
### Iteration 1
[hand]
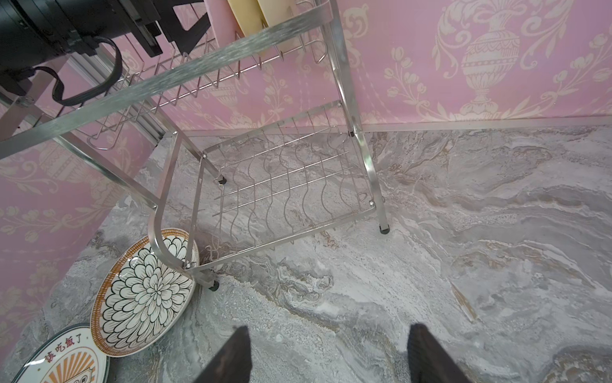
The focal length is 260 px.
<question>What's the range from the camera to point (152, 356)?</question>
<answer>Approximately 455 millimetres</answer>

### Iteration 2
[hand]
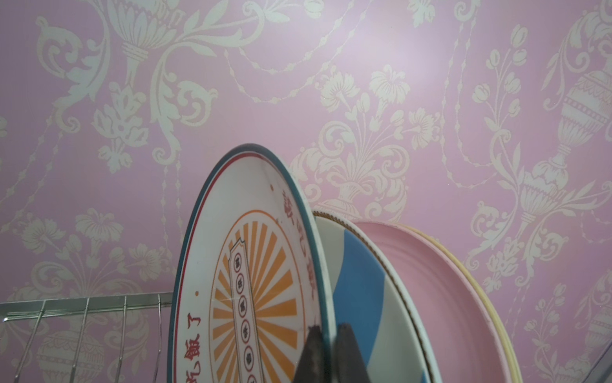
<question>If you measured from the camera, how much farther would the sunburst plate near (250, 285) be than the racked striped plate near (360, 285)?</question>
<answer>Approximately 22 millimetres</answer>
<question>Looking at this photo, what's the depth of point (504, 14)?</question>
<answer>Approximately 302 millimetres</answer>
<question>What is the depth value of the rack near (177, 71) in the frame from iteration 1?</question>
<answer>Approximately 198 millimetres</answer>

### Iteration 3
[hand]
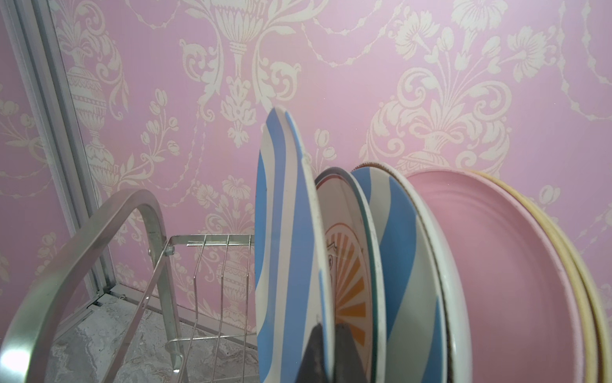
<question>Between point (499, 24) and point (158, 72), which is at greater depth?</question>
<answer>Point (158, 72)</answer>
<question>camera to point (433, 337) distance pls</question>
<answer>Approximately 106 millimetres</answer>
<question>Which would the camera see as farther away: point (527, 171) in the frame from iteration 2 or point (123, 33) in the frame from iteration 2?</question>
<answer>Point (527, 171) in the frame from iteration 2</answer>
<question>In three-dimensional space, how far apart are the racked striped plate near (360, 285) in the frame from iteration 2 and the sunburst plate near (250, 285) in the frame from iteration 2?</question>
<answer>Approximately 63 millimetres</answer>
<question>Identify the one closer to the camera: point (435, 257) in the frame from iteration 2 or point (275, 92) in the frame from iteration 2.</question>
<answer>Point (435, 257) in the frame from iteration 2</answer>
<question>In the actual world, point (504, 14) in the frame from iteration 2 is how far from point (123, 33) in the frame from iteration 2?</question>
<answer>Approximately 438 millimetres</answer>
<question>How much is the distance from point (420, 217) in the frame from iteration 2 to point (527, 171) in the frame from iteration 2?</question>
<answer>Approximately 169 millimetres</answer>
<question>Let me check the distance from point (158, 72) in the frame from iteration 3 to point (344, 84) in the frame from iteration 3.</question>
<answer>Approximately 283 millimetres</answer>
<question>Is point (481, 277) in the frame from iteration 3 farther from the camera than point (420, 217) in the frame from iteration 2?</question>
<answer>No</answer>
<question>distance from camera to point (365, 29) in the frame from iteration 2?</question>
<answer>Approximately 302 millimetres</answer>
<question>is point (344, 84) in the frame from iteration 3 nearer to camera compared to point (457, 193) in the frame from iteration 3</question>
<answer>No</answer>
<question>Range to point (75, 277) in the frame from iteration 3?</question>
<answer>Approximately 147 millimetres</answer>
